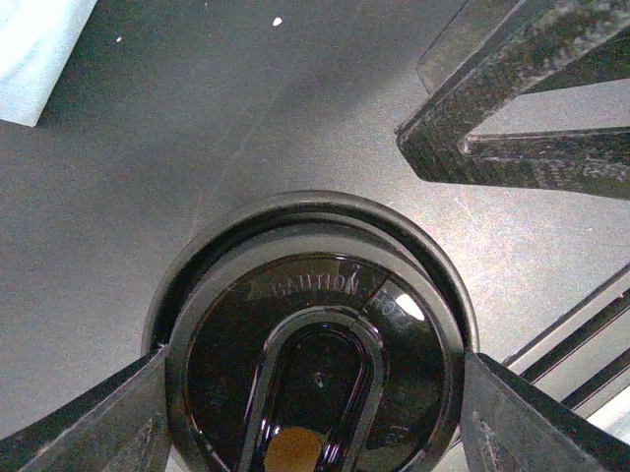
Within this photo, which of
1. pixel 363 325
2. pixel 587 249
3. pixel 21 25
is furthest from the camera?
pixel 587 249

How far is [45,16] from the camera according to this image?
6.13 inches

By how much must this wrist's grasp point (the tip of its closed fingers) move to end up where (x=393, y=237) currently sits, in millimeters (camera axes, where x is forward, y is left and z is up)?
(4, -19, 33)

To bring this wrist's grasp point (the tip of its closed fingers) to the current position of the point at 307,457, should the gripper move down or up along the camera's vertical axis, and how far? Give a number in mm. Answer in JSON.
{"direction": "down", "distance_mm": 19}

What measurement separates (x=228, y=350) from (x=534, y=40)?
0.085 meters

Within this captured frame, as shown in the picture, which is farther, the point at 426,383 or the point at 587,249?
the point at 587,249

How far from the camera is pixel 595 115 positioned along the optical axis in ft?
0.691

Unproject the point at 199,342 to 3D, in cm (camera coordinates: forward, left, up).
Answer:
(8.7, 2.6, -2.3)

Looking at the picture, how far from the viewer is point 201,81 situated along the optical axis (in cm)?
19.7

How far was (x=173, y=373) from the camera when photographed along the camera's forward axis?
86 mm

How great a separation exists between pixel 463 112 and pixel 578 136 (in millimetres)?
24

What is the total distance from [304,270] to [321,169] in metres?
0.127

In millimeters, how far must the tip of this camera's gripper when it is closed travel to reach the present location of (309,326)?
16

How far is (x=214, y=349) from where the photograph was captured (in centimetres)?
8.8

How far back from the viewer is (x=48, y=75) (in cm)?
18.1

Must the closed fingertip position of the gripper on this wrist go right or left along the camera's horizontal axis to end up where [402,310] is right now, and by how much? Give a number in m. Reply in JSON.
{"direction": "right", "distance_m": 0.019}

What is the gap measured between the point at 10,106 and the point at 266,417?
17.9 centimetres

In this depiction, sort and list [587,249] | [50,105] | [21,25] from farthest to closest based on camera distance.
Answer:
1. [587,249]
2. [50,105]
3. [21,25]

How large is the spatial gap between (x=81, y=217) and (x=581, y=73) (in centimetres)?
22.1

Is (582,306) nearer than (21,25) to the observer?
No

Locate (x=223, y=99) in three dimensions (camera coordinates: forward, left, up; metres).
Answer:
(0.199, 0.048, 0.072)

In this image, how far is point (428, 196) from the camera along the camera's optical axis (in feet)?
0.690

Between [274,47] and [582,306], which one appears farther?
[582,306]

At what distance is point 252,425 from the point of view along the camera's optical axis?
0.291 feet

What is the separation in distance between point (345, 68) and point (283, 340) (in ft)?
0.528

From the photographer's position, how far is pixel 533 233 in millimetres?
216

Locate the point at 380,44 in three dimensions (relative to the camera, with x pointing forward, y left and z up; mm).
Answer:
(200, -33, 101)
